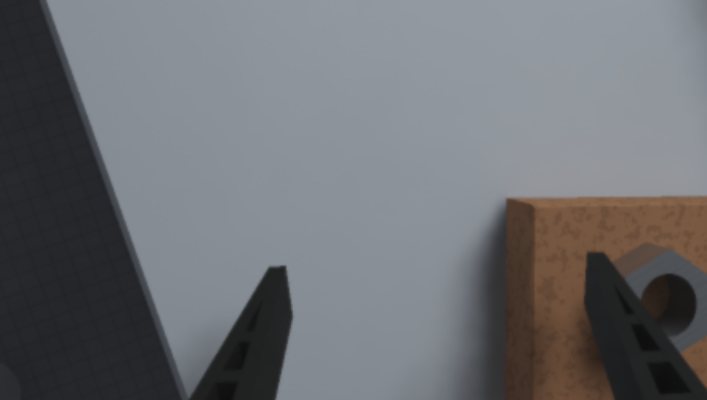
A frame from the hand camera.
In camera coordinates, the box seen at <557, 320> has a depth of 0.205 m.
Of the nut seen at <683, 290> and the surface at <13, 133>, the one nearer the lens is the nut seen at <683, 290>.
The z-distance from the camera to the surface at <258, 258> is 0.215 m.
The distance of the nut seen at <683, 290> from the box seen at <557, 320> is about 0.035 m.
